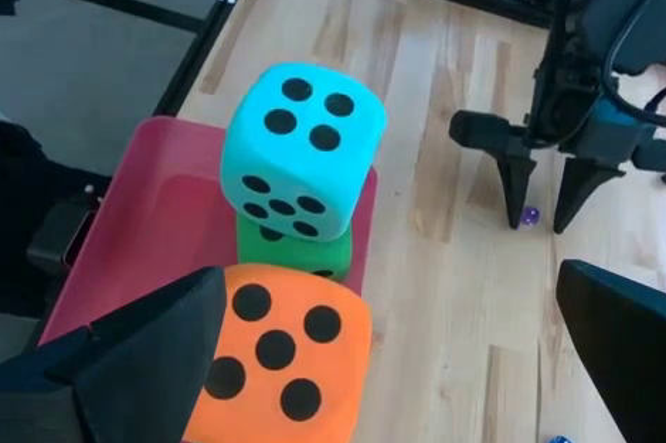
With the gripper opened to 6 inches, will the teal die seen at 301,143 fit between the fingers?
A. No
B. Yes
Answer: B. Yes
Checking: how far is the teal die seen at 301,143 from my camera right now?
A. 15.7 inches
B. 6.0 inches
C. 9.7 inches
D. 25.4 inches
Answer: C. 9.7 inches
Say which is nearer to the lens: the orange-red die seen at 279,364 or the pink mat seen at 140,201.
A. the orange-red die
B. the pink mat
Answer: A. the orange-red die
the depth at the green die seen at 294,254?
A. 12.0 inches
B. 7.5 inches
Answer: A. 12.0 inches
